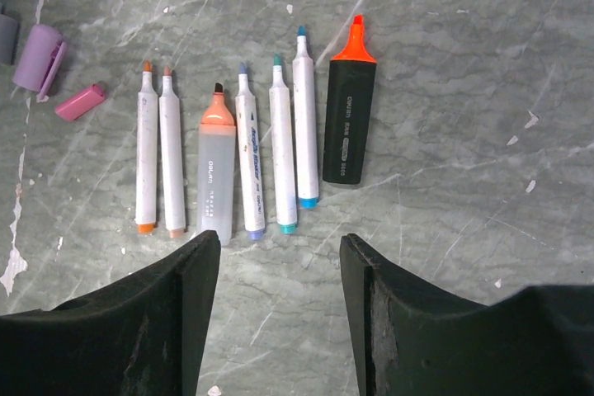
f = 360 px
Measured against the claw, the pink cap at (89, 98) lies left.
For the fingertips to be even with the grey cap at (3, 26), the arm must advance 14.9 cm.
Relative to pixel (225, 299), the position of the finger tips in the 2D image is higher.
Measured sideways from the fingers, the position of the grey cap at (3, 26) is 18.3 cm to the left.
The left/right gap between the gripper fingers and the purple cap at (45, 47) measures 14.7 cm to the left.
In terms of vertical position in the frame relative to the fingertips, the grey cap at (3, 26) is further up.
